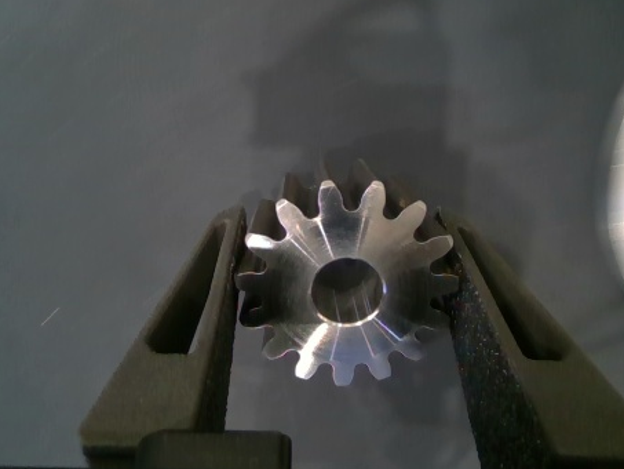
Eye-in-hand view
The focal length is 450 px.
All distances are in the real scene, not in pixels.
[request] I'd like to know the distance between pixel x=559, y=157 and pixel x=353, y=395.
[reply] The straight-line distance between pixel x=559, y=157 and pixel x=353, y=395 is 112mm.
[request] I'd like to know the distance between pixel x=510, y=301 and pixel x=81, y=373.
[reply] The straight-line distance between pixel x=510, y=301 and pixel x=81, y=373 is 161mm.
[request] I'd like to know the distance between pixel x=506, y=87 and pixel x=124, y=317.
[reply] The straight-line distance between pixel x=506, y=87 and pixel x=124, y=317 is 154mm.
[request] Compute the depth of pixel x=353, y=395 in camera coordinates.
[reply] The distance from the camera to pixel x=353, y=395 is 174mm.
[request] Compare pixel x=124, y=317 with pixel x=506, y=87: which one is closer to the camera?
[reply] Depth-wise, of pixel x=124, y=317 and pixel x=506, y=87, the nearer is pixel x=506, y=87.
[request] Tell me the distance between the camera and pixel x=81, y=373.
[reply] Pixel x=81, y=373 appears at a camera distance of 175mm.
